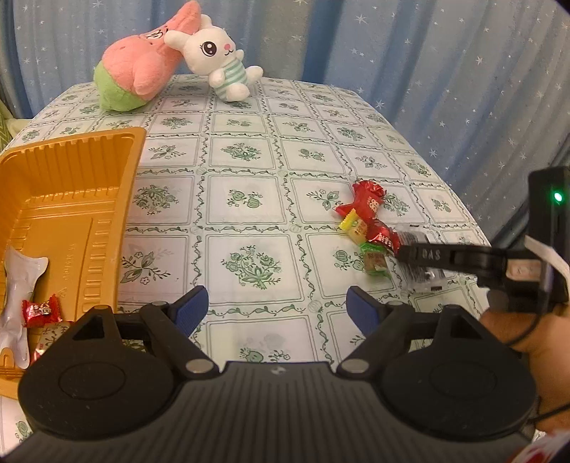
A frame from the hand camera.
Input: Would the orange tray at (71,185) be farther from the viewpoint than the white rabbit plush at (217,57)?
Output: no
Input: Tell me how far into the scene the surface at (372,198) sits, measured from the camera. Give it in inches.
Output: About 11.7in.
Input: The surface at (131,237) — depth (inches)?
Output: Close to 9.2in.
